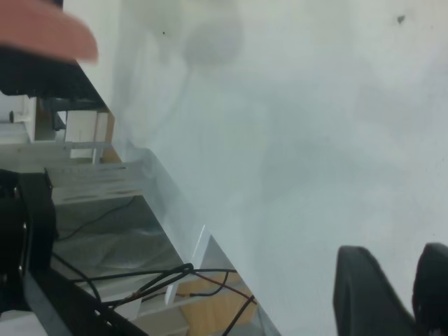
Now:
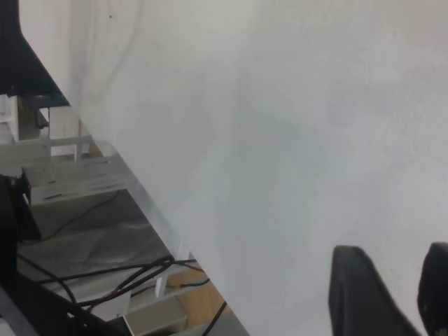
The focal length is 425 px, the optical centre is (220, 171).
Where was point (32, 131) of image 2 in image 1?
[48, 132]
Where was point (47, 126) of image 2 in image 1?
[64, 128]
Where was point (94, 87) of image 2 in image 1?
[139, 97]
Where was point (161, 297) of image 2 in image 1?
[169, 305]
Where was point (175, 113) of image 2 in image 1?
[223, 127]
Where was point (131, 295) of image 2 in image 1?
[142, 300]
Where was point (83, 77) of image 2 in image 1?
[128, 86]
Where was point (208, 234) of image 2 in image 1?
[248, 242]
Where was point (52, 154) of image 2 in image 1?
[72, 156]
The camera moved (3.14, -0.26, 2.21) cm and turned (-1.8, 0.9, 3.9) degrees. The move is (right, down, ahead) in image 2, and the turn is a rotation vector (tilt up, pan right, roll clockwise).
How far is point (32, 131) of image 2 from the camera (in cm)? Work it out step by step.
In image 1: (48, 132)
Lens distortion: small
With the camera's turn undone = (48, 132) rotated by (1.8, -0.9, -3.9) degrees = (37, 130)
Parallax in x = 37 - 32 = 5 px, too small to triangulate
Depth by eye ≈ 371.1 cm
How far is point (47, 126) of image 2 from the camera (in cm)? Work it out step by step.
In image 1: (64, 128)
Lens distortion: small
With the camera's turn undone = (64, 128) rotated by (1.8, -0.9, -3.9) degrees = (53, 125)
Parallax in x = 53 - 47 = 6 px, too small to triangulate
Depth by eye ≈ 355.9 cm
